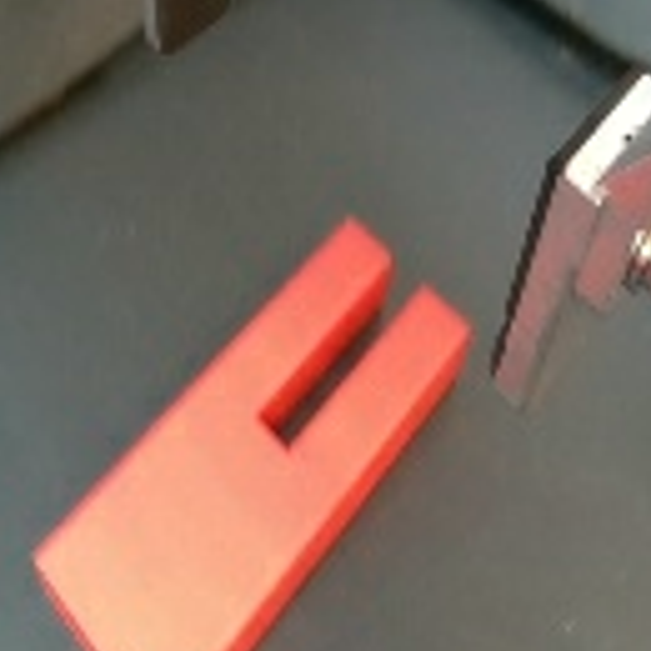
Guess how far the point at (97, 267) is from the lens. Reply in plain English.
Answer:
The distance from the camera to the point at (97, 267) is 21.3 centimetres.
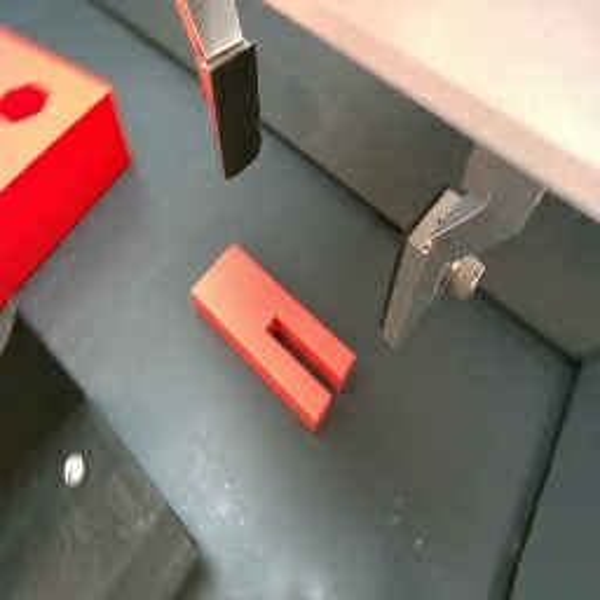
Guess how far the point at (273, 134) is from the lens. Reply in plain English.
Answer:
The distance from the camera to the point at (273, 134) is 32.1 centimetres.
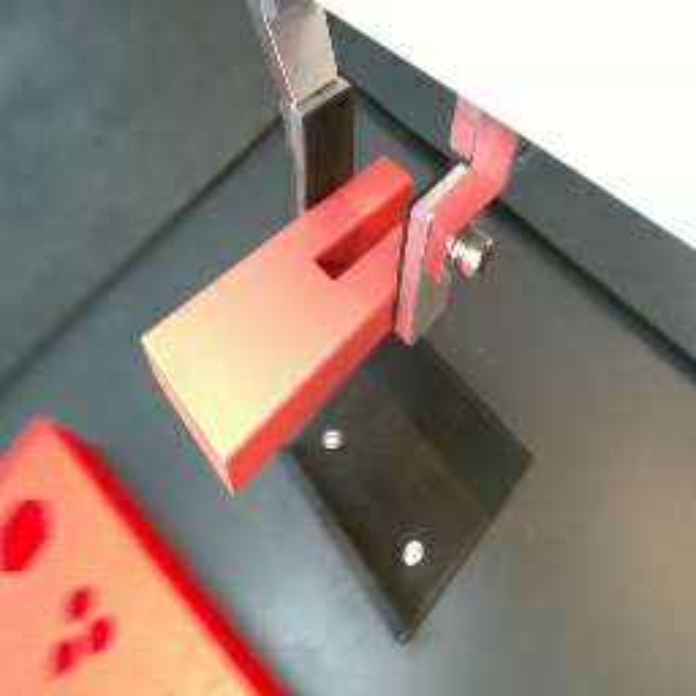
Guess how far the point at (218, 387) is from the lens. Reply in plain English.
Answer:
The distance from the camera to the point at (218, 387) is 11.2 centimetres.
